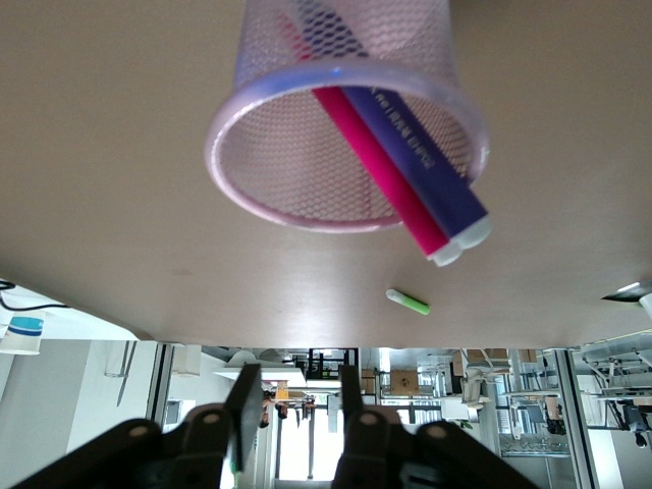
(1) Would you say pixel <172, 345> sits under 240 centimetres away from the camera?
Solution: Yes
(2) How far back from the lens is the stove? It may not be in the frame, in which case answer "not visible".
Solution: not visible
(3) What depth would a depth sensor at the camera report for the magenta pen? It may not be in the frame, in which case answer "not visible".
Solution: Roughly 13.8 centimetres
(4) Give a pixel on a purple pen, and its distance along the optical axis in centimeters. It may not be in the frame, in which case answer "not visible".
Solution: <418, 153>, 12.9 centimetres
